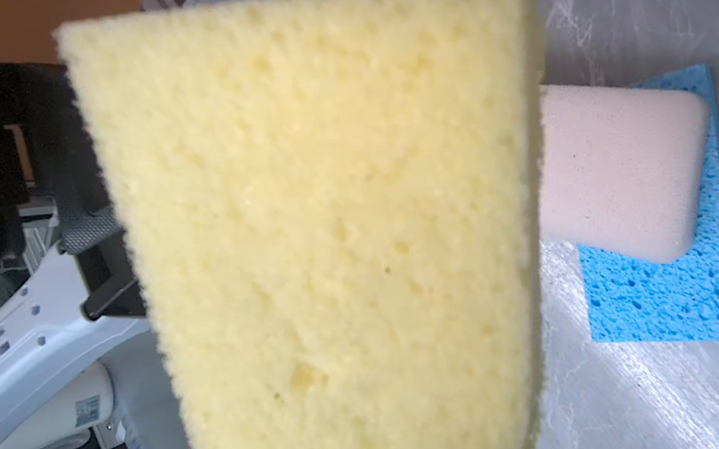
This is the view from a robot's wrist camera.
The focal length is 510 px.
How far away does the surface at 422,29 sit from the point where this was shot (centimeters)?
6.6 centimeters

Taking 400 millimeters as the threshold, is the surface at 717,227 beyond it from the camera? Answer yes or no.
No

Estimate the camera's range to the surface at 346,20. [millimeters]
69 millimeters

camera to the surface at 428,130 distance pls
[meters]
0.070 meters

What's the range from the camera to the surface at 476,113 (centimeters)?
6.6 centimeters

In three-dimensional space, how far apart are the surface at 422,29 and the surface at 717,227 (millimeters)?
209 millimeters

